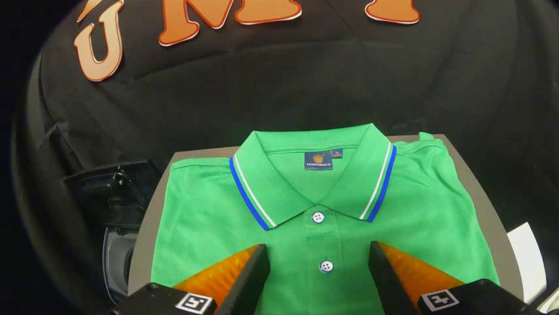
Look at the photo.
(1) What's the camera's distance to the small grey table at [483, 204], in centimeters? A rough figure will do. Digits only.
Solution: 14
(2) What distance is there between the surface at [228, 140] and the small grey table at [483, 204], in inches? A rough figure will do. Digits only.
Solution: 27
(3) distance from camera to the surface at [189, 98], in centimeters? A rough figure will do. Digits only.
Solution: 58
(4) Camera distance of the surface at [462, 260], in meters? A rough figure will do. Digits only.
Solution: 0.10
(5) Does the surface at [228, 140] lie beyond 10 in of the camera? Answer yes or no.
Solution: Yes.
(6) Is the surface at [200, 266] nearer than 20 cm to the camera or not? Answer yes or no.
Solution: Yes.
